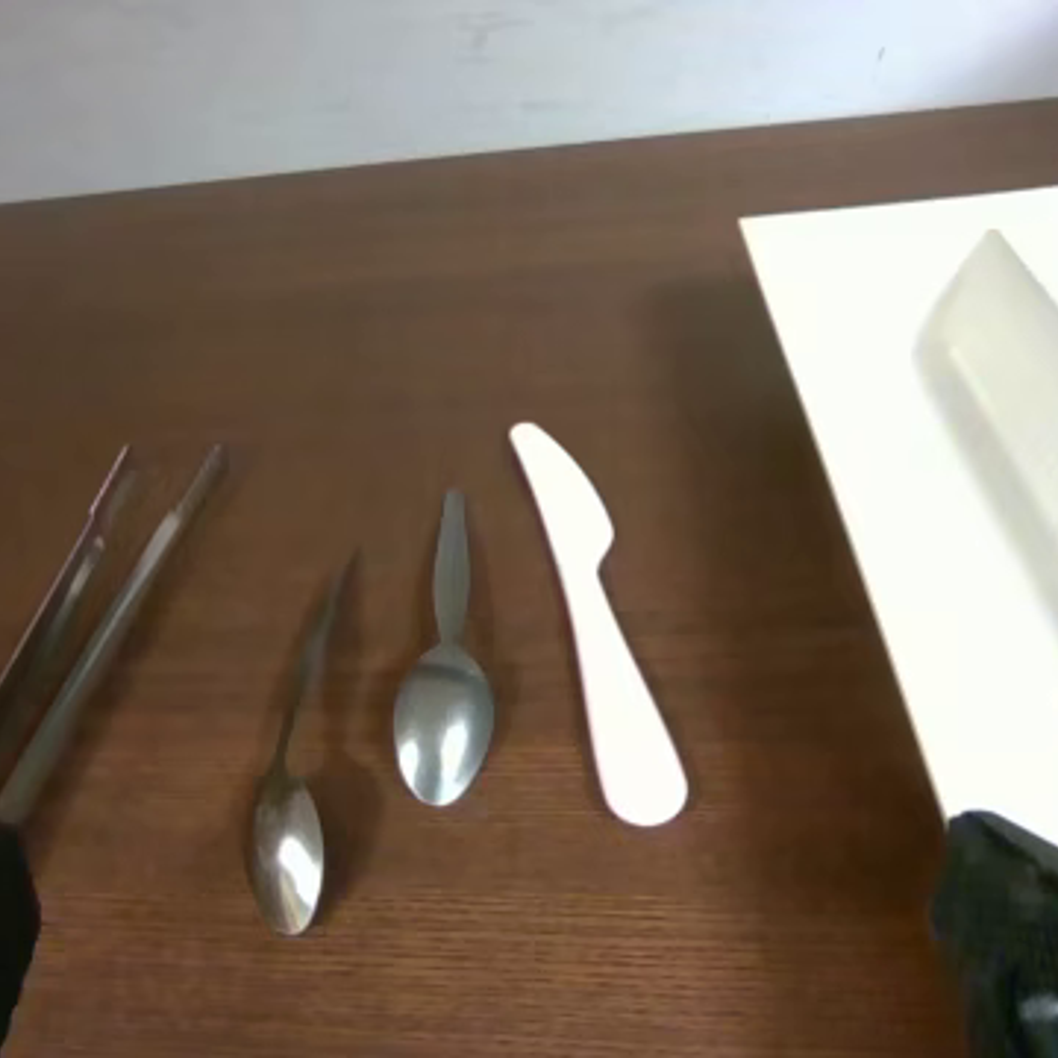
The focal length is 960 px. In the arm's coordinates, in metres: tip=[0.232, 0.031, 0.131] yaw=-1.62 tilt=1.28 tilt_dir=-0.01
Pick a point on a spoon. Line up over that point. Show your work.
Spoon: pixel (445, 700)
Spot straight below the gripper: below the picture
Gap right in the picture ≈ -0.028 m
Gap up in the picture ≈ 0.120 m
Picture right, in the arm's axes = (cos(yaw), sin(yaw)) = (cos(-1.62), sin(-1.62)) = (-0.049, -0.999)
Picture up, in the arm's axes = (-sin(yaw), cos(yaw)) = (0.999, -0.049)
Move = gap right · picture right + gap up · picture up = -0.028 · (-0.049, -0.999) + 0.120 · (0.999, -0.049) = (0.121, 0.022) m
Target = tip + move = (0.232, 0.031) + (0.121, 0.022) = (0.353, 0.053) m
Distance to move = √(0.121² + 0.022²) = 0.123 m
Lined up before the move (within 0.02 m)? 0.123 ≥ 0.02, so no
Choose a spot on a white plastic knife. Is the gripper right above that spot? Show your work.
White plastic knife: pixel (636, 753)
Spot straight below the gripper: below the picture
Gap right in the picture ≈ 0.024 m
Gap up in the picture ≈ 0.105 m
Picture right, in the arm's axes = (cos(yaw), sin(yaw)) = (cos(-1.62), sin(-1.62)) = (-0.049, -0.999)
Picture up, in the arm's axes = (-sin(yaw), cos(yaw)) = (0.999, -0.049)
Move = gap right · picture right + gap up · picture up = 0.024 · (-0.049, -0.999) + 0.105 · (0.999, -0.049) = (0.104, -0.029) m
Target = tip + move = (0.232, 0.031) + (0.104, -0.029) = (0.336, 0.002) m
Distance to move = √(0.104² + (-0.029)²) = 0.108 m
Lined up (within 0.02 m)? 0.108 ≥ 0.02, so no
